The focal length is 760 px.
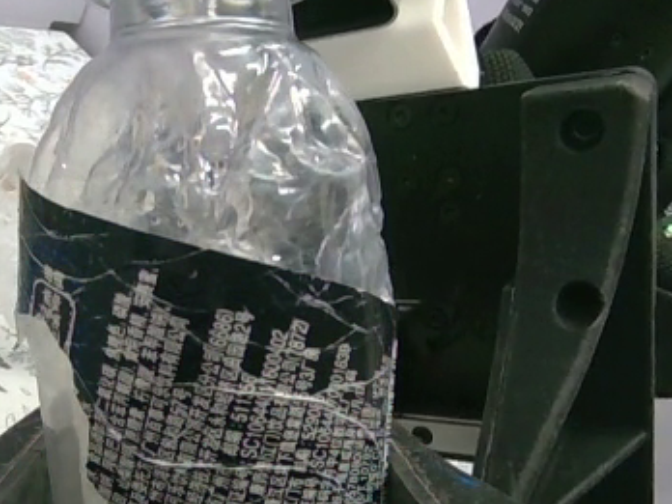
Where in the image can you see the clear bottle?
[203,203]

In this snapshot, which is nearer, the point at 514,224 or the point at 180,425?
the point at 180,425

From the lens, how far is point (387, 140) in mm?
181

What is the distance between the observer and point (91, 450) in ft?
0.30

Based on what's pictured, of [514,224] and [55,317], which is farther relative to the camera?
[514,224]

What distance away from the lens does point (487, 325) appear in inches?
7.47

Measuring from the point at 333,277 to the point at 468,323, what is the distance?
10.5cm

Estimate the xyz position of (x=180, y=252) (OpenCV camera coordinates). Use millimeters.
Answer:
(-18, 0, 85)

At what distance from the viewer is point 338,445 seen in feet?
0.31

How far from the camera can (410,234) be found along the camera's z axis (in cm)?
18.7

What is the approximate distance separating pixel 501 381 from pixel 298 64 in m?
0.08

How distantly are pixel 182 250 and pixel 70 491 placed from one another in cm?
3.8

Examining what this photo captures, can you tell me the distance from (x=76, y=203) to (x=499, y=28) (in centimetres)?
18.6

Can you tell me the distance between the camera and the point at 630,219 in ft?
0.49

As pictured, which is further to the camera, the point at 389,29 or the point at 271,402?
the point at 389,29

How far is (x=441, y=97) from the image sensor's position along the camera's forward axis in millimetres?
174

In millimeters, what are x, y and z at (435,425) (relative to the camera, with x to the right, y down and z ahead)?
(26, 46, 204)

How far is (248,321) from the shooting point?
87 mm
